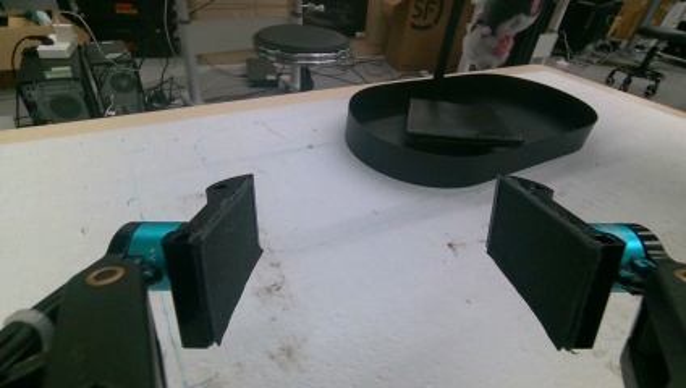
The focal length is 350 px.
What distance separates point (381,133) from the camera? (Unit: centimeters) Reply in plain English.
Around 35.4 centimeters.
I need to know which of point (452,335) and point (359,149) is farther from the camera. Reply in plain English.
Point (359,149).
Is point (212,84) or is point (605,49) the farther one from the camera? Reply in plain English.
That's point (605,49).
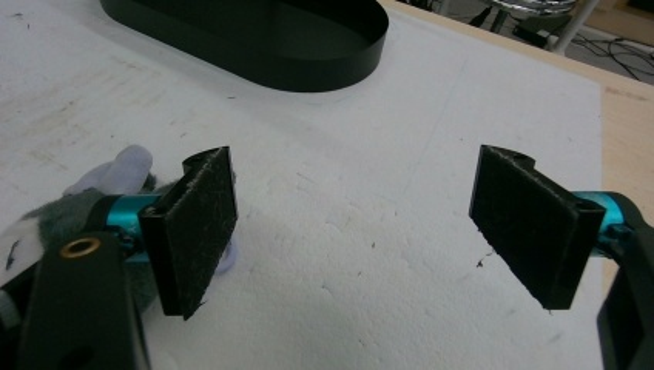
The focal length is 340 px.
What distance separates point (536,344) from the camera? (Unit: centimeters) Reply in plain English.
Around 16.1 centimeters.
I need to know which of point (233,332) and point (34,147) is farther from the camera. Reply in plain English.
Point (34,147).
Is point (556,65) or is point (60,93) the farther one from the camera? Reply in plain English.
That's point (556,65).
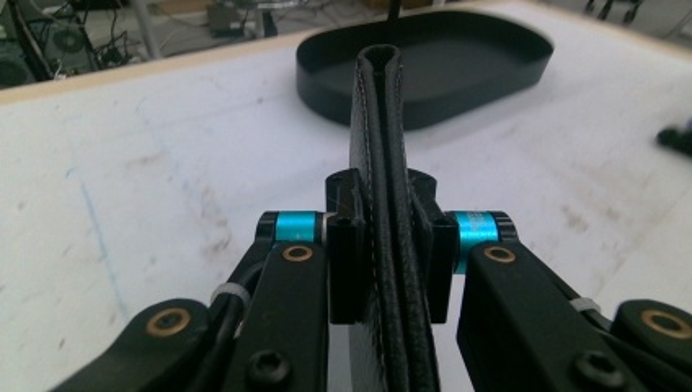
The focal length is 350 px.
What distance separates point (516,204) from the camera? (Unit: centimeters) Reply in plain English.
Around 23.7 centimeters.
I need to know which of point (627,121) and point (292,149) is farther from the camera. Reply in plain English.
Point (627,121).
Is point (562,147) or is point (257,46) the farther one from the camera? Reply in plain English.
That's point (257,46).
